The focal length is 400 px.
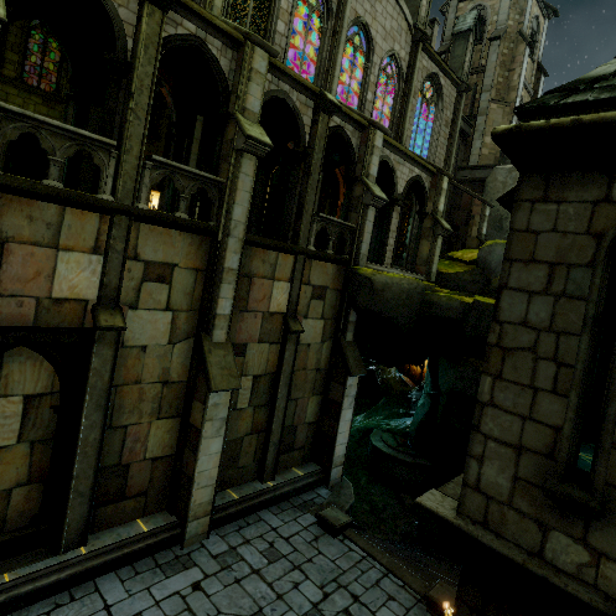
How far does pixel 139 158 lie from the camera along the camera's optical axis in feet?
31.1

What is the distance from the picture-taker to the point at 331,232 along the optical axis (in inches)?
577

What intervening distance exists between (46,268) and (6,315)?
3.87 ft

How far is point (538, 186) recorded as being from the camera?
3.98 metres

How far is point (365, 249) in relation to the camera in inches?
609

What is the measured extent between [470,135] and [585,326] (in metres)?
28.9

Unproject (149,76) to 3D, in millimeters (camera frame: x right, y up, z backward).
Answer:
(-3755, 5528, -9267)

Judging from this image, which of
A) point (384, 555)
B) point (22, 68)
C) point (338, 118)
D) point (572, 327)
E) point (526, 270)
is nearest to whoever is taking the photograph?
point (572, 327)

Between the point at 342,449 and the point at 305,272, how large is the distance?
23.6 ft

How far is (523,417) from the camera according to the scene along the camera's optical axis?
4.01 m

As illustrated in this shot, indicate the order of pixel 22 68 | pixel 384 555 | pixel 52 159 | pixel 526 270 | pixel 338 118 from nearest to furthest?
pixel 526 270
pixel 52 159
pixel 384 555
pixel 338 118
pixel 22 68

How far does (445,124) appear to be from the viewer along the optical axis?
986 inches

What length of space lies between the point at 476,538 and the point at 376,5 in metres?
22.5

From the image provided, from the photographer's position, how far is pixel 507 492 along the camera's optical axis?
4.10 meters

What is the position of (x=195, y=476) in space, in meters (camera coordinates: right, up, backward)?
(-3.02, -4.50, -11.13)

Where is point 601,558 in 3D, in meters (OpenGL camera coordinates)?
(2.61, -2.21, -3.54)

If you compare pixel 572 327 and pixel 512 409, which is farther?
pixel 512 409

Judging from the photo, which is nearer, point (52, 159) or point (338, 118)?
point (52, 159)

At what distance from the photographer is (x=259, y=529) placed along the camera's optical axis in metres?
12.6

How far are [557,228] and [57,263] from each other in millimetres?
9357

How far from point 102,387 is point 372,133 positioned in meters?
12.7

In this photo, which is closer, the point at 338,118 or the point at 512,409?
the point at 512,409

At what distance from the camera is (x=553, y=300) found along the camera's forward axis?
3856 mm
